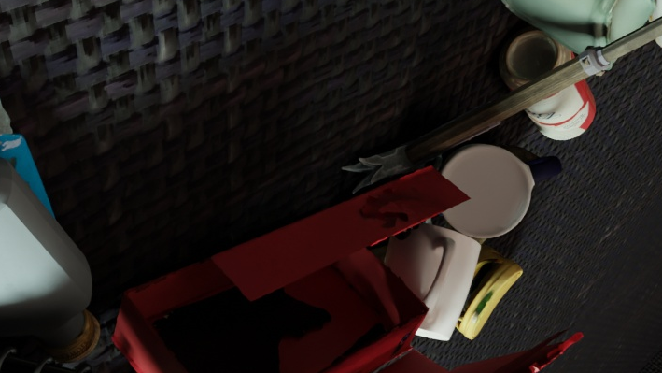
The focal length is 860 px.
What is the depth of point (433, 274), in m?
0.703
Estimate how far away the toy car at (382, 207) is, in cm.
72.9
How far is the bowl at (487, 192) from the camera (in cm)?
86.8
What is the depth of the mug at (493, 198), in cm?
75.7
